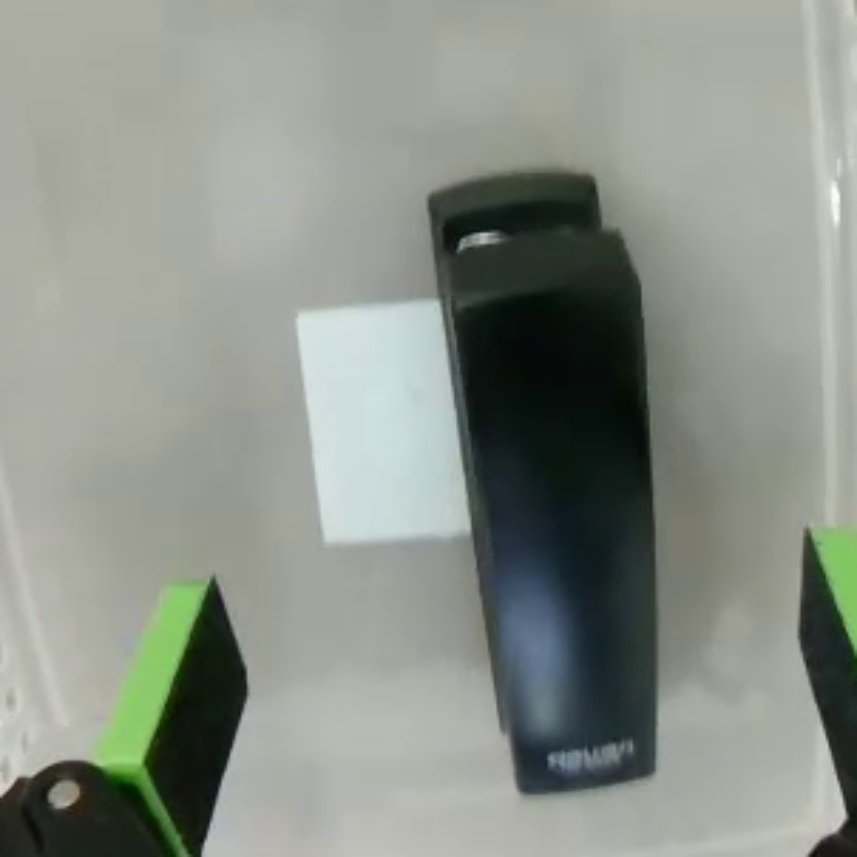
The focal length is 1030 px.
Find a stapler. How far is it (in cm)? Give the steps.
Location: (546, 483)
Opposite edges: (466, 492), (651, 467)
Apparent size = √((651 - 466)² + (492 - 467)²) = 187 px
True size ≈ 2.9 cm
Depth = focal length · true size / apparent size = 1030 · 2.9 / 187 = 16.0 cm
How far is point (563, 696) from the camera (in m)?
0.172
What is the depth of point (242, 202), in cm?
20.0
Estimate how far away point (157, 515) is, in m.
0.211
